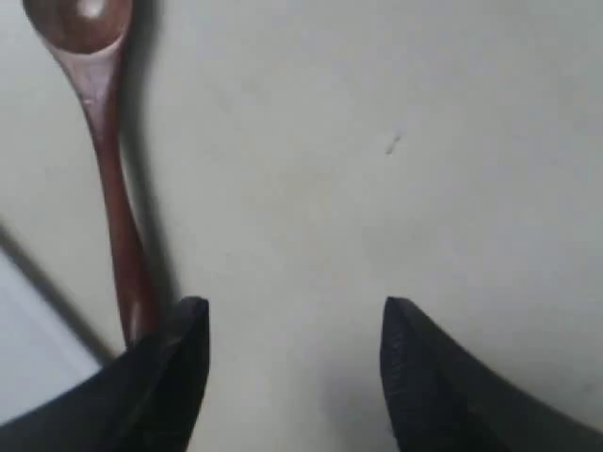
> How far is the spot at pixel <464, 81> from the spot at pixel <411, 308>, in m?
0.103 metres.
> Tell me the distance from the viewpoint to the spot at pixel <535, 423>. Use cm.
6.7 centimetres.
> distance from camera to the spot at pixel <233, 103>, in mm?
173 millimetres.
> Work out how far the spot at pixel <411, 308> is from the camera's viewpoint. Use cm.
10.9 centimetres.
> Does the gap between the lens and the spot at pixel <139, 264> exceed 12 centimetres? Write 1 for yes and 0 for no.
1
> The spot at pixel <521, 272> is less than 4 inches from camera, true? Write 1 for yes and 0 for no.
0
